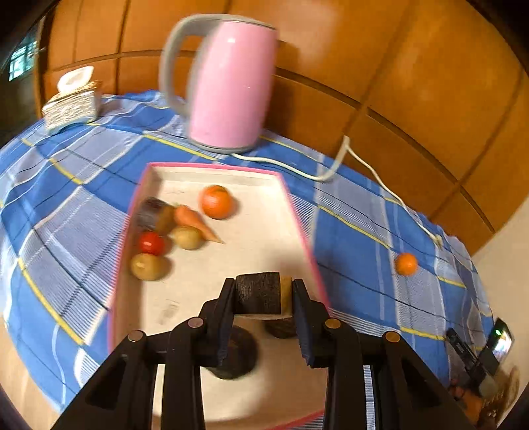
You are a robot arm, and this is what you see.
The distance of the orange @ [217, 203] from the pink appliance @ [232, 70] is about 20.3 cm.
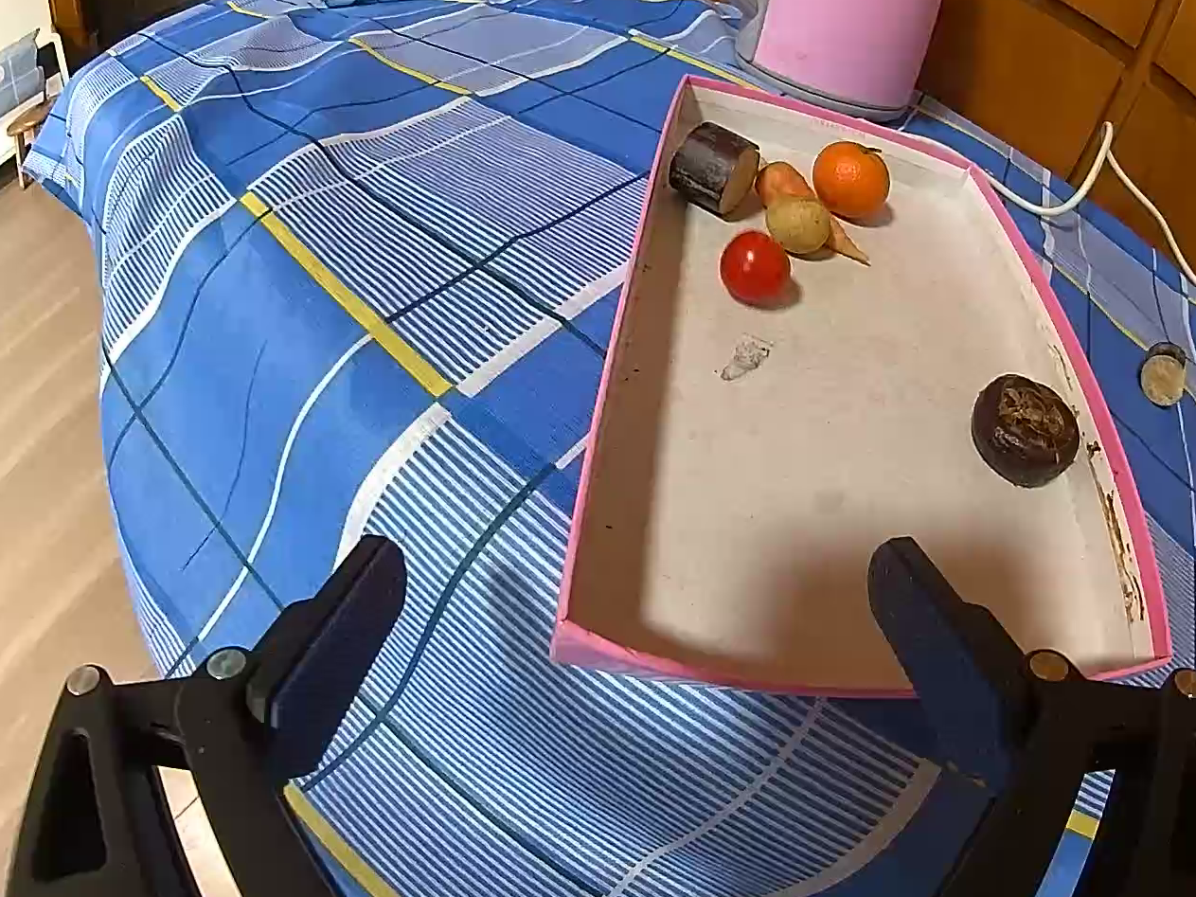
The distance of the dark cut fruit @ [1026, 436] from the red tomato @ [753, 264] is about 11.6 cm.
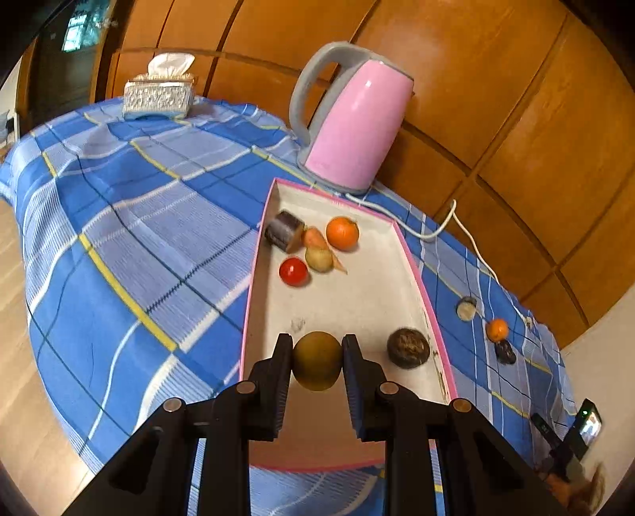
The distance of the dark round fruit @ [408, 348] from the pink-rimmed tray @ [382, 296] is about 7.8 cm.
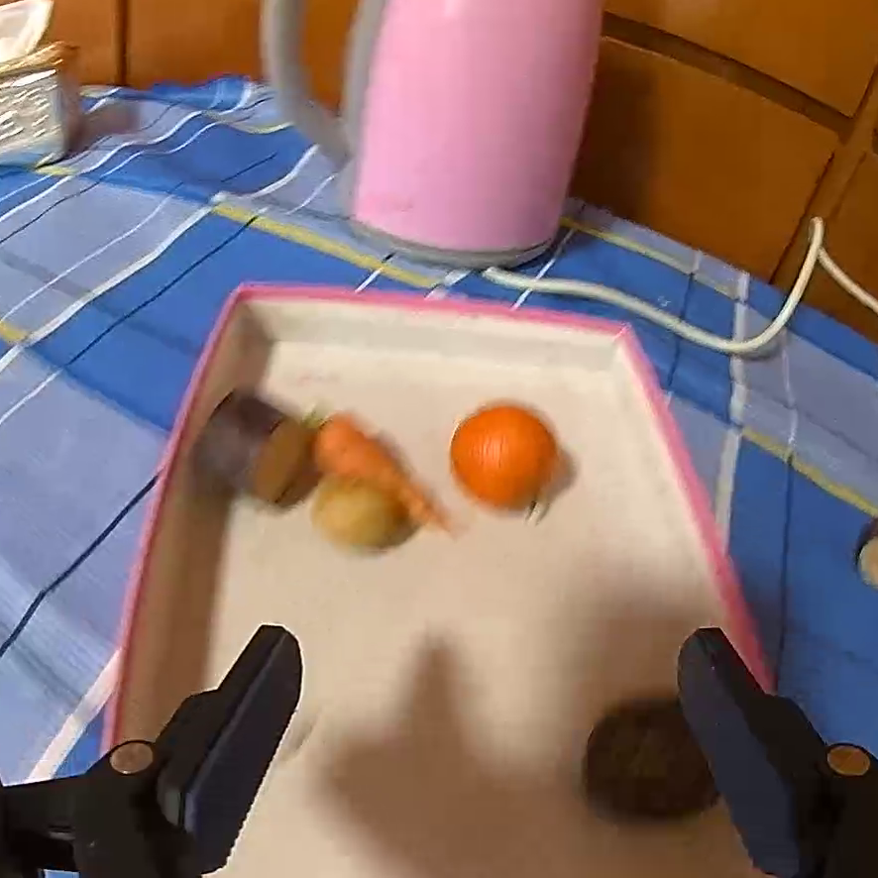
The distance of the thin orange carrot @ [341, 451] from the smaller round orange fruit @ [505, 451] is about 5.8 cm.
